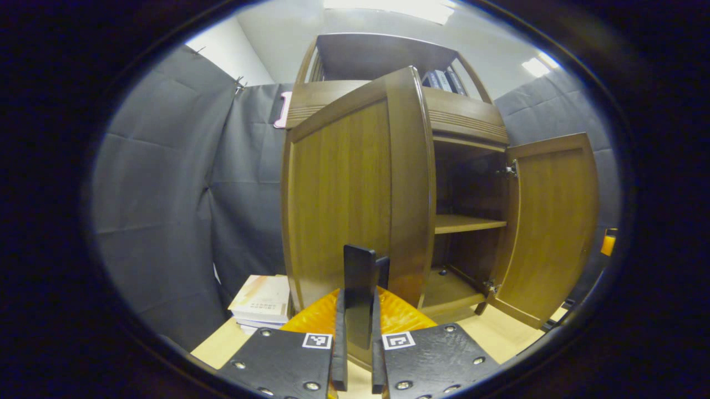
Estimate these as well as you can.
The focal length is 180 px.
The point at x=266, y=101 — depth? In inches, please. 37.8 inches or so.
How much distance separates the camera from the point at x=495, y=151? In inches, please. 14.5 inches.
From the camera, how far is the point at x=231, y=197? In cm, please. That's 83.3 centimeters.
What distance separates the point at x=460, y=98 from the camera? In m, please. 0.356 meters from the camera.
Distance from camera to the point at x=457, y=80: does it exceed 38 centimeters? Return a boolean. true
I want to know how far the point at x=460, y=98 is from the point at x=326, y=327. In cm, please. It comes to 58.8 centimeters.
